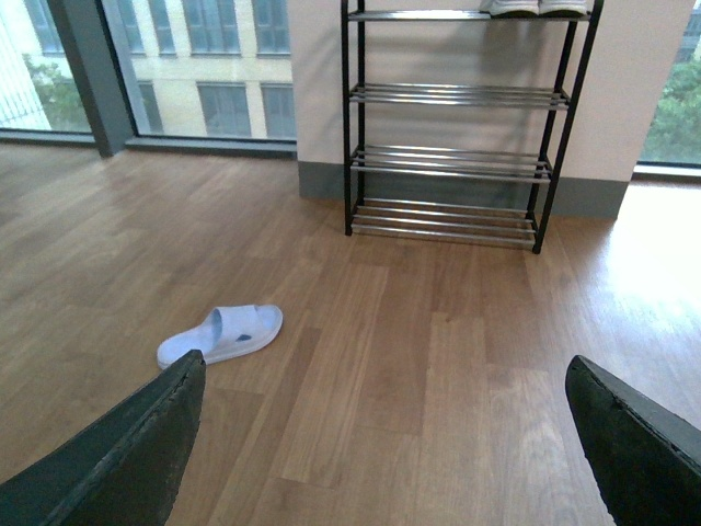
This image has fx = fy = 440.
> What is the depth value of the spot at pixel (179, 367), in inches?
3.5
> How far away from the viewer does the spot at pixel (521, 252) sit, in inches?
44.1
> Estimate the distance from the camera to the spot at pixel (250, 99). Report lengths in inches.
68.6
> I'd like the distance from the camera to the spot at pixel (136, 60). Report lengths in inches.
68.4
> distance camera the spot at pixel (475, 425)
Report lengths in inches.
26.8
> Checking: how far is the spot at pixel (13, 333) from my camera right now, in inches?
34.2
